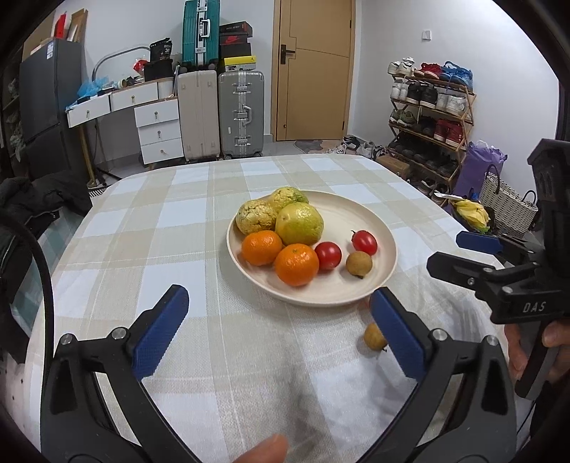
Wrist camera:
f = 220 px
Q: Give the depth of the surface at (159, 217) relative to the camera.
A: about 37cm
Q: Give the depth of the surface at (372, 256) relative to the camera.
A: about 29cm
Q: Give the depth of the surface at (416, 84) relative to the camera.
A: about 134cm
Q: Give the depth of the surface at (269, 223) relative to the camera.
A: about 30cm
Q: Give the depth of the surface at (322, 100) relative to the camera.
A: about 264cm
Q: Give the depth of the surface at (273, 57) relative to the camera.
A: about 212cm
